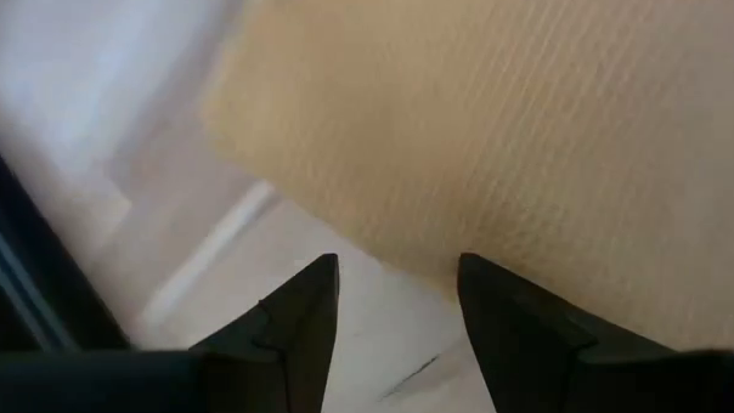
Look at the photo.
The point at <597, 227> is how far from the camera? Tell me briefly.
Close to 117 mm.
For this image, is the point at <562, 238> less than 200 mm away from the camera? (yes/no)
Yes
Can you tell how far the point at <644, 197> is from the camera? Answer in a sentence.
I'd estimate 112 mm.
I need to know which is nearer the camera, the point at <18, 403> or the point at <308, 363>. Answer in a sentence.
The nearer one is the point at <18, 403>.
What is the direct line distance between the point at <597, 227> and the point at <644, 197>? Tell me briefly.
15 mm or so.
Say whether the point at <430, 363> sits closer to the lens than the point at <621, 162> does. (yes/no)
No
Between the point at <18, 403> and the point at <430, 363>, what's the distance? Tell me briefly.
Approximately 125 mm.
